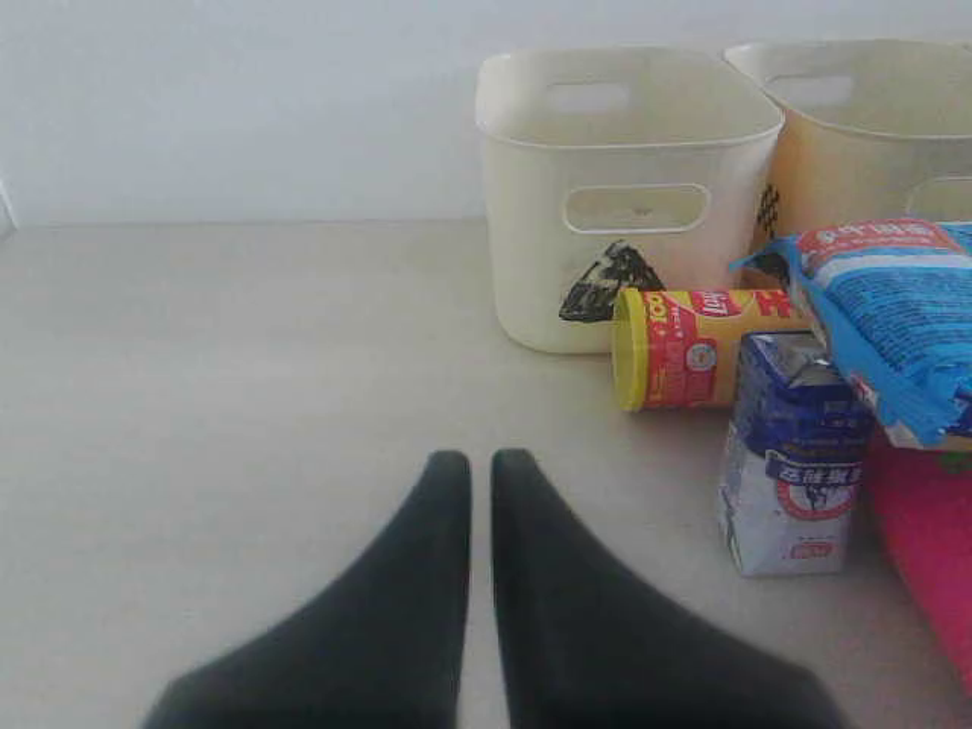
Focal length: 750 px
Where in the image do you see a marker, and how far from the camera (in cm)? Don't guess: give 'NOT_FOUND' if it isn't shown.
NOT_FOUND
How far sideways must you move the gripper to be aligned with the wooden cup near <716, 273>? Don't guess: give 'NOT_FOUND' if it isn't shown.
NOT_FOUND
